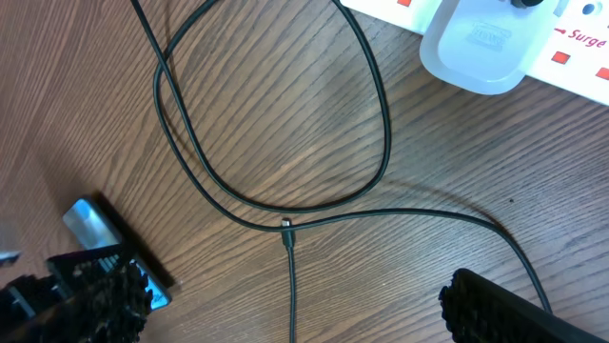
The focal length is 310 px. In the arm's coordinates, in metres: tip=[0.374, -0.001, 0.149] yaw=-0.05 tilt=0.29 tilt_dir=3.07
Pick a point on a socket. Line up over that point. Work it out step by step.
Socket: at (569, 66)
Going straight down, the gripper lands at: (362, 135)
Offset right in the image ≈ 0.104 m
Offset up in the image ≈ 0.056 m
Image right, in the arm's axes = (cos(yaw), sin(yaw)) = (cos(-0.05), sin(-0.05)) = (0.999, -0.050)
Image up, in the arm's axes = (-sin(yaw), cos(yaw)) = (0.050, 0.999)
Move = offset right × image right + offset up × image up = 0.104 × (0.999, -0.050) + 0.056 × (0.050, 0.999) = (0.107, 0.051) m
New position = tip + move = (0.374, -0.001) + (0.107, 0.051) = (0.481, 0.050) m
Distance to move = √(0.107² + 0.051²) = 0.119 m
Lined up before the move (within 0.02 m)? 0.119 ≥ 0.02, so no
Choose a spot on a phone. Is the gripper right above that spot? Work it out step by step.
Phone: at (89, 223)
Going straight down, the gripper lands at: (362, 135)
Offset right in the image ≈ -0.300 m
Offset up in the image ≈ -0.131 m
Image right, in the arm's axes = (cos(yaw), sin(yaw)) = (cos(-0.05), sin(-0.05)) = (0.999, -0.050)
Image up, in the arm's axes = (-sin(yaw), cos(yaw)) = (0.050, 0.999)
Move = offset right × image right + offset up × image up = -0.300 × (0.999, -0.050) + (-0.131) × (0.050, 0.999) = (-0.306, -0.116) m
New position = tip + move = (0.374, -0.001) + (-0.306, -0.116) = (0.068, -0.117) m
Distance to move = √((-0.306)² + (-0.116)²) = 0.327 m
Lined up (within 0.02 m)? 0.327 ≥ 0.02, so no
